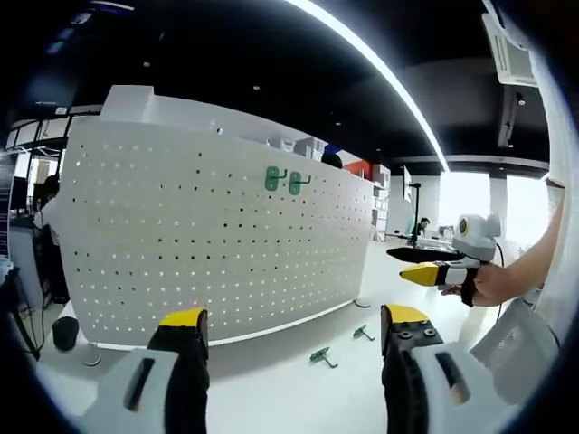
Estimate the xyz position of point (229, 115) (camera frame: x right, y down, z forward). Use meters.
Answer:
(-0.965, -1.625, 2.509)

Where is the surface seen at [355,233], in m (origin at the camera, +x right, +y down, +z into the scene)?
(0.174, 0.035, 0.503)

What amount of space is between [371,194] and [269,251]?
0.363 m

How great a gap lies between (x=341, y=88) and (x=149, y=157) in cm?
286.4

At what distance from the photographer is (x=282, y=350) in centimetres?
30.6

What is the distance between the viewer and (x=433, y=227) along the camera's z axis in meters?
4.117

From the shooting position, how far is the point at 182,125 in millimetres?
2119

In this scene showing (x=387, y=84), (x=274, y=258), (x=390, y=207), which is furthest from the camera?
(x=390, y=207)

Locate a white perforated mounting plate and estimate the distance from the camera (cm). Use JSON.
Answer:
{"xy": [208, 245], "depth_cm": 27.4}

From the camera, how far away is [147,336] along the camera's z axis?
0.687 feet

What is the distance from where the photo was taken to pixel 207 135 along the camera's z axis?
0.251 metres

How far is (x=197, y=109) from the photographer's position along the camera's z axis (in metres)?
2.212

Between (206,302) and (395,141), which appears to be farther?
(395,141)

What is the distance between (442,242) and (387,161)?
2.794 metres

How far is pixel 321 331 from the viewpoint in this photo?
38.1 cm

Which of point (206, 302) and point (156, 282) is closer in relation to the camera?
point (156, 282)

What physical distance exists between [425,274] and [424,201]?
5.520 metres

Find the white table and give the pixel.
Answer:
(271, 389)

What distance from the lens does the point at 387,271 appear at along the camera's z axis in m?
0.883
